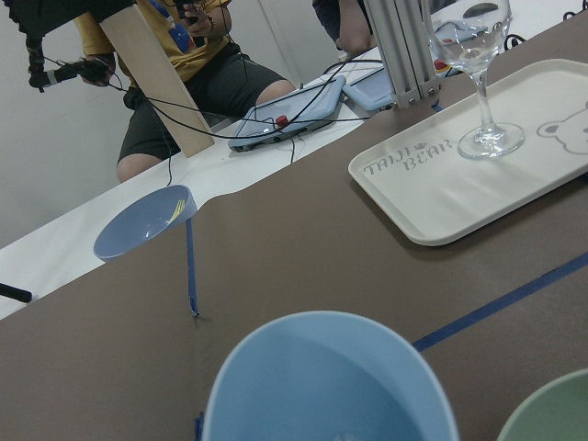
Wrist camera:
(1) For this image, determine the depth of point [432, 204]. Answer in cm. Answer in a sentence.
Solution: The z-distance from the camera to point [432, 204] is 44.0 cm.
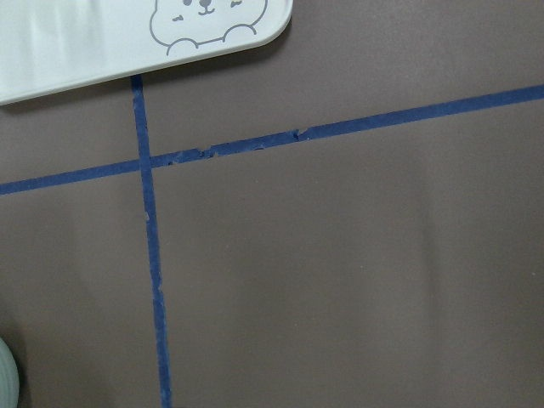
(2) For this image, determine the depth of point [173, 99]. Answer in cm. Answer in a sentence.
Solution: The z-distance from the camera to point [173, 99] is 33.1 cm.
